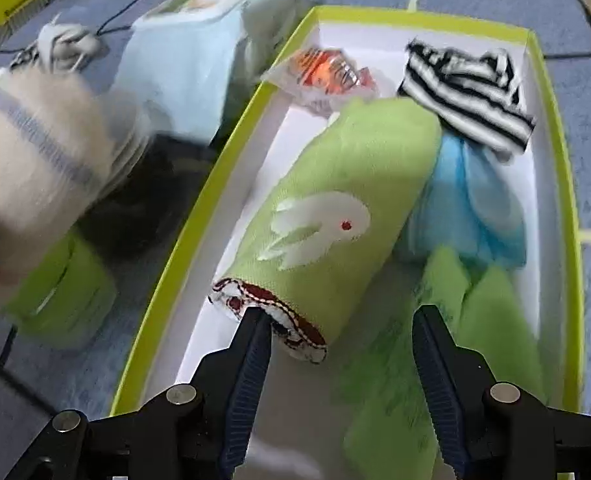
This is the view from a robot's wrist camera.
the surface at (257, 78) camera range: 8.0 in
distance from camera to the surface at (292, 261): 4.8 in
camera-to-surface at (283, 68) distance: 8.2 in
